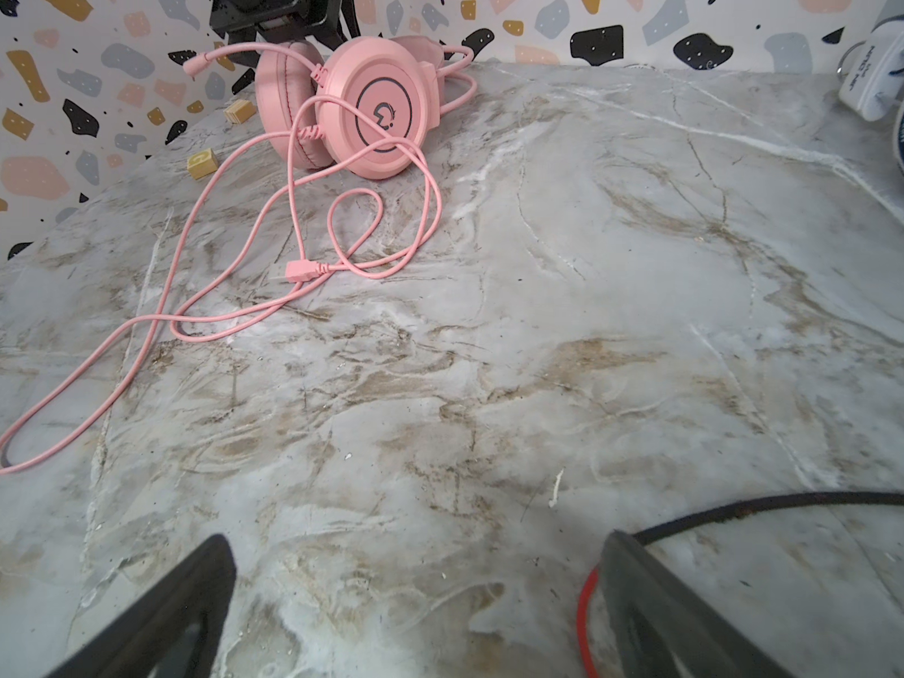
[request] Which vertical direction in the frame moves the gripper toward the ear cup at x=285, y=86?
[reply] up
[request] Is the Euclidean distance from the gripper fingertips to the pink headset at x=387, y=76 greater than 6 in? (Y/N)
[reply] Y
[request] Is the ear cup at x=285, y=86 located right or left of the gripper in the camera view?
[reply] left
